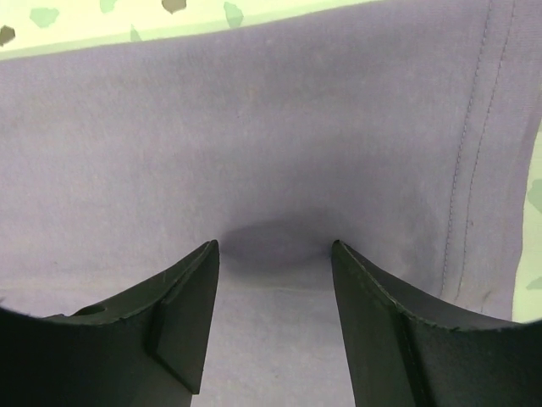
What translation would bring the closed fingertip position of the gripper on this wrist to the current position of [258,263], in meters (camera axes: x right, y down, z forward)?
(-0.008, 0.009, 0.013)

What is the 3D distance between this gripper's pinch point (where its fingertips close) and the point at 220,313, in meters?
0.054

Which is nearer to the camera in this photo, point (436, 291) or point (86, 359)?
point (86, 359)

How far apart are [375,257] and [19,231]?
0.186 metres

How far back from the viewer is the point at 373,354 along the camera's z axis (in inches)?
3.39

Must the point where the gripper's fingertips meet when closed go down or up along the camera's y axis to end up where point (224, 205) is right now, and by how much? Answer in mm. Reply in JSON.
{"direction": "up", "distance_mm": 19}

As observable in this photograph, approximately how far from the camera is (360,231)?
14.9cm

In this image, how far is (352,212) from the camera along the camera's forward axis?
0.147 meters

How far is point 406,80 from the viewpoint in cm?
12.7

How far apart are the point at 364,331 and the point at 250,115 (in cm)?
9.4

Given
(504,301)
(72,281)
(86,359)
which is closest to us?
(86,359)

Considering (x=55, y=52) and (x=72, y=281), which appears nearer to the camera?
(x=55, y=52)

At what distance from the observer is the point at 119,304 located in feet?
0.253

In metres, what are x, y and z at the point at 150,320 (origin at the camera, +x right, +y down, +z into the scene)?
(-0.027, 0.024, 0.071)

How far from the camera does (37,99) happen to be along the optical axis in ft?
0.497

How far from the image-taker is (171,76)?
14.0 centimetres

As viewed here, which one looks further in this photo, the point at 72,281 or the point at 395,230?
the point at 72,281

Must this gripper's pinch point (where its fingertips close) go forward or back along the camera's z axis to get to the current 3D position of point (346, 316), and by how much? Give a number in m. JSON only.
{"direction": "back", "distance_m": 0.030}

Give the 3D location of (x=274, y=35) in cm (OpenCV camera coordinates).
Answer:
(-0.1, -6.7, 12.9)

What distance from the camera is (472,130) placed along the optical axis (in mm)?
129

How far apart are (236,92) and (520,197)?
124 millimetres

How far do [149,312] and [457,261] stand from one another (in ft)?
0.432

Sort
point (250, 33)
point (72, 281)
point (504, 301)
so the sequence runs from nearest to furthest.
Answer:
point (250, 33)
point (504, 301)
point (72, 281)

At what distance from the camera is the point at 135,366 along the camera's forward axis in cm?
6.4

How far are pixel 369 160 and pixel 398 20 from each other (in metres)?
0.052

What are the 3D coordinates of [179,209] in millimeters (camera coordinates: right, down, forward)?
(-47, 0, 159)
